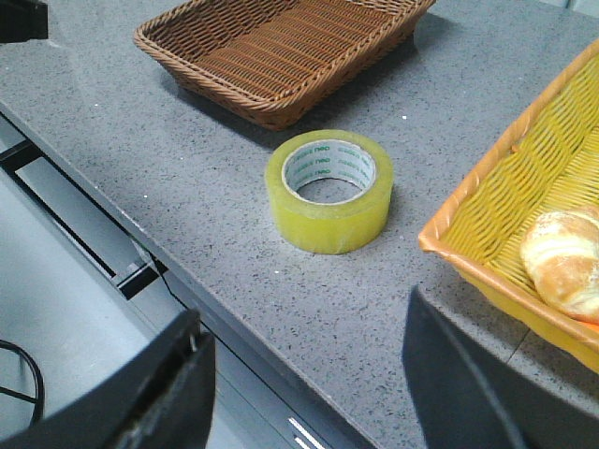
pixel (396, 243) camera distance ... 39.9 centimetres
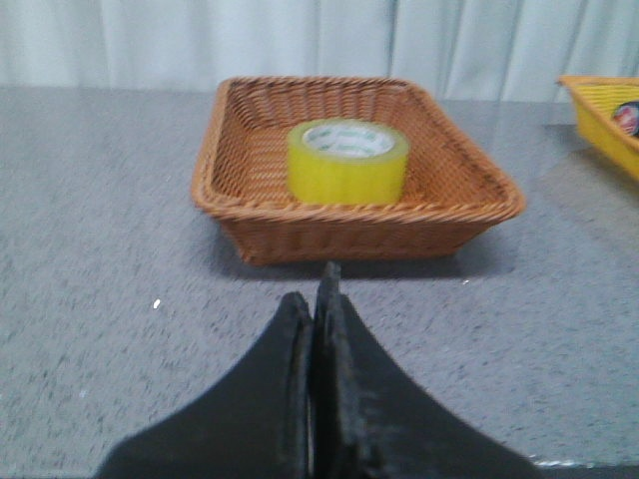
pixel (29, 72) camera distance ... 73.5 centimetres
